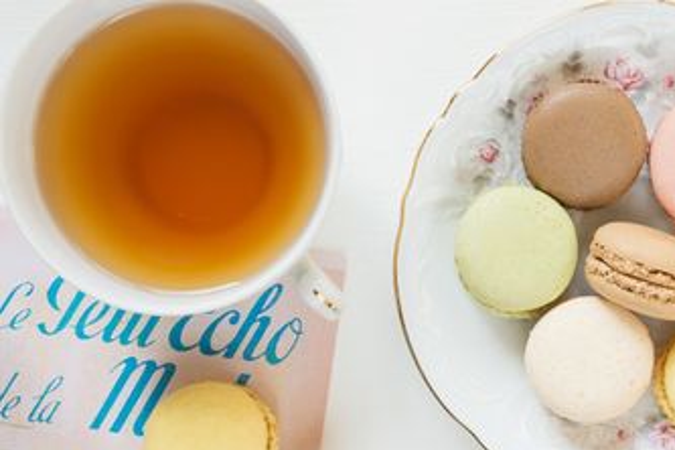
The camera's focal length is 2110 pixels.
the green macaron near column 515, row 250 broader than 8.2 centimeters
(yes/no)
no
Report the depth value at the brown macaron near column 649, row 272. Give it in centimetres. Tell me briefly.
That's 72.2 centimeters.
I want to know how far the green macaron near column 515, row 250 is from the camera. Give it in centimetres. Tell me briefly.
I'd say 73.1 centimeters.
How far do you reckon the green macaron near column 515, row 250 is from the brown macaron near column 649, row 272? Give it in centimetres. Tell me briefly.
Close to 4.7 centimeters.
